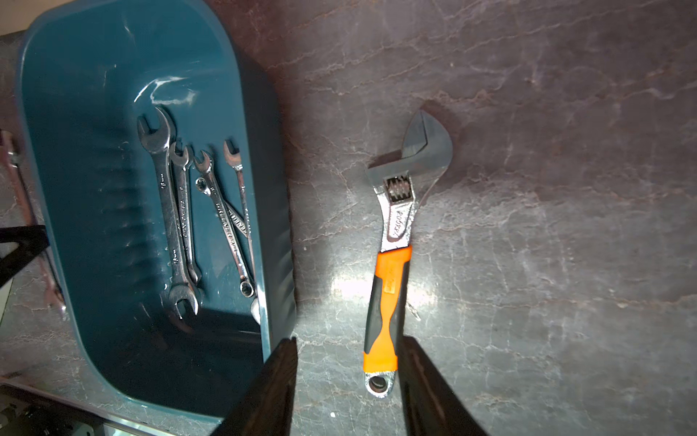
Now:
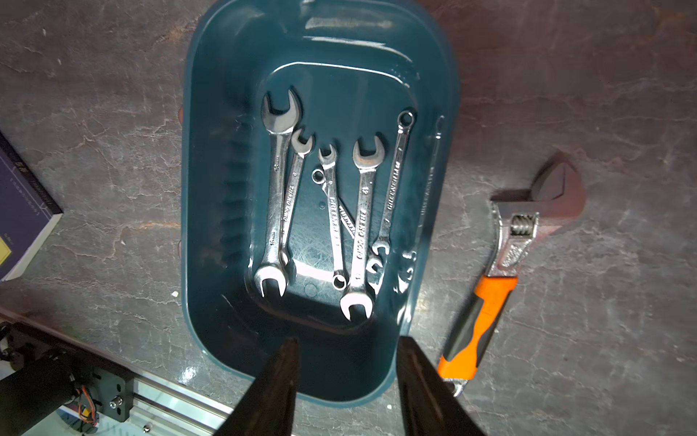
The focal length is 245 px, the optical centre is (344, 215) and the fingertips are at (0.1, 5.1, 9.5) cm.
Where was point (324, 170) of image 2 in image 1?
[205, 178]
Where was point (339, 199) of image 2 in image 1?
[227, 203]
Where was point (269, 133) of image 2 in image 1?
[150, 153]
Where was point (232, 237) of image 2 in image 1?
[133, 265]
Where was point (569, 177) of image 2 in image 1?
[428, 124]
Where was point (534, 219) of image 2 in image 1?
[408, 178]
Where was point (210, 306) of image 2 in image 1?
[121, 344]
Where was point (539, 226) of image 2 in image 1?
[414, 185]
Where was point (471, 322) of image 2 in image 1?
[377, 306]
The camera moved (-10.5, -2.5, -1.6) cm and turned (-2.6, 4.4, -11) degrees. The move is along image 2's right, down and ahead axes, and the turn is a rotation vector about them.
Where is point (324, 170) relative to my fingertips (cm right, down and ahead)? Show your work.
In image 1: (205, 178)
Lens distortion: small
Corrected for the turn = (205, 178) rotated by (2.6, -4.4, 11) degrees = (189, 135)
Disparity in x = 189 − 324 = -135 px
Pixels from centre = 189 − 344 = -155 px
Depth = (focal length × move right − pixels from centre × move ahead) ÷ disparity = (245 × (-10.5) − (-155) × (-1.6)) ÷ (-135) = (-2572.5 − 248) ÷ (-135) = -2820.5 ÷ (-135) = 20.9 cm
Right of the camera ≈ -1.7 cm
Down from the camera ≈ -3.5 cm
From the fingertips = (right, down, depth) − fingertips = (-1.7, -3.5, 20.9) − (0.1, 5.1, 9.5) = (-1.8, -8.6, 11.4) cm
Between the fingers? no
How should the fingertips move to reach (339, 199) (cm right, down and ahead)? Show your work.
In image 1: (227, 203)
Lens distortion: small
Corrected for the turn = (227, 203) rotated by (2.6, -4.4, 11) degrees = (208, 166)
Disparity in x = 208 − 339 = -131 px
Pixels from centre = 208 − 344 = -136 px
Depth = (focal length × move right − pixels from centre × move ahead) ÷ disparity = (245 × (-10.5) − (-136) × (-1.6)) ÷ (-131) = (-2572.5 − 217.6) ÷ (-131) = -2790.1 ÷ (-131) = 21.3 cm
Right of the camera = (x − centre x) × depth ÷ focal length = (339 − 344) × 21.3 ÷ 245 = -0.4 cm
Down from the camera = (y − centre y) × depth ÷ focal length = (199 − 215) × 21.3 ÷ 245 = -1.4 cm
From the fingertips = (right, down, depth) − fingertips = (-0.4, -1.4, 21.3) − (0.1, 5.1, 9.5) = (-0.5, -6.5, 11.8) cm
Between the fingers? no
